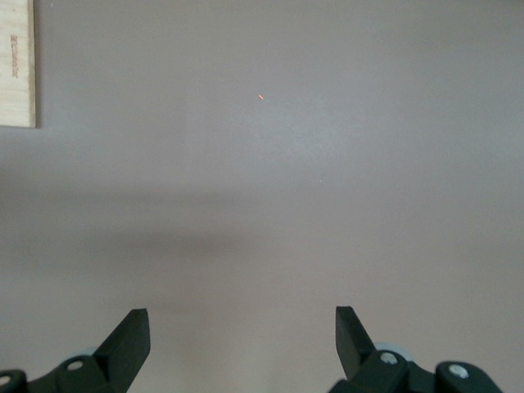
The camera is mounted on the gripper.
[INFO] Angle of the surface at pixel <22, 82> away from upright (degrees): 88
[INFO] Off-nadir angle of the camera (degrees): 8
